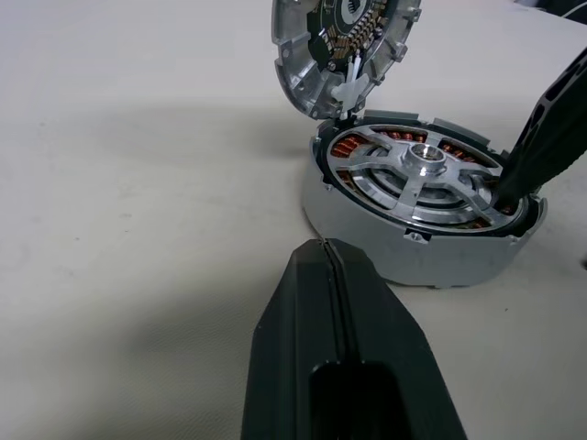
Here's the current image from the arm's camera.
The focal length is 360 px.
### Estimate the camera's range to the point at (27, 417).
8.9 centimetres

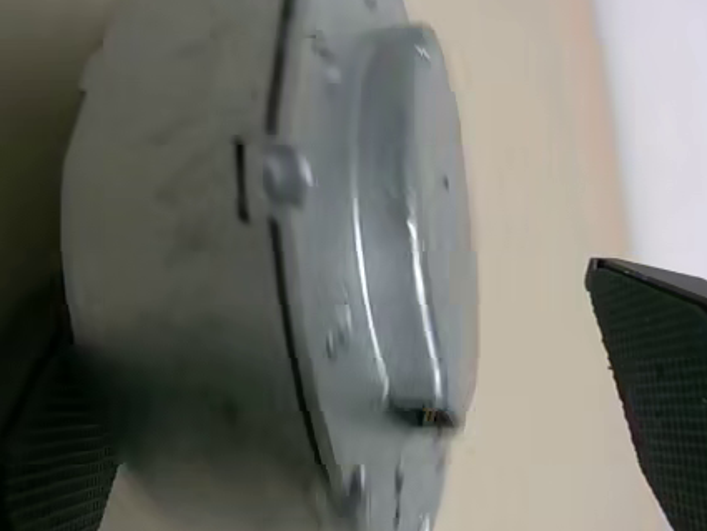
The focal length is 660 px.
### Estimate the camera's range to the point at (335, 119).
6.8 centimetres

